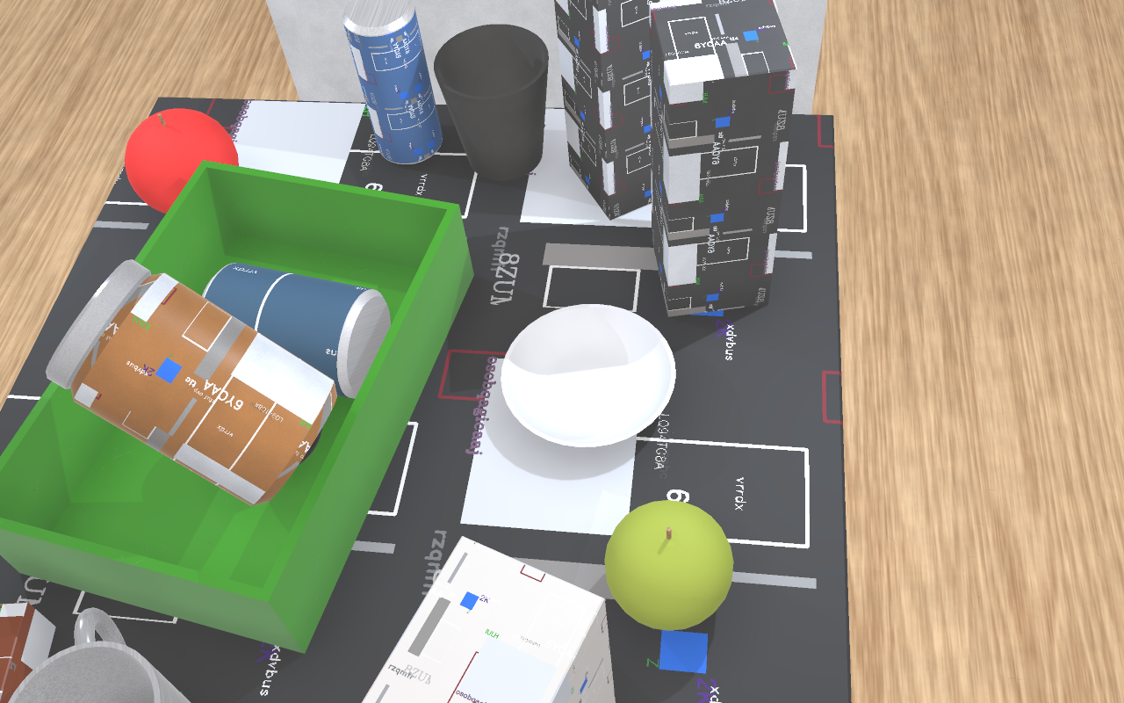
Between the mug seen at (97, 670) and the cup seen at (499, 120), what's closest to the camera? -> The mug
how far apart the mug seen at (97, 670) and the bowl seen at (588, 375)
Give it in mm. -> About 347 millimeters
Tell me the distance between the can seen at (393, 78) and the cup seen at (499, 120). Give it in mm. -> About 85 millimeters
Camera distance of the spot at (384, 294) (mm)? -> About 803 millimeters
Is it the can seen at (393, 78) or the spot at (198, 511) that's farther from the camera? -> The can seen at (393, 78)
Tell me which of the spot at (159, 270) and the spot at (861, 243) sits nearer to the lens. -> The spot at (159, 270)
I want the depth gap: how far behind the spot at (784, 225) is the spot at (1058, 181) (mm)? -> About 1035 millimeters
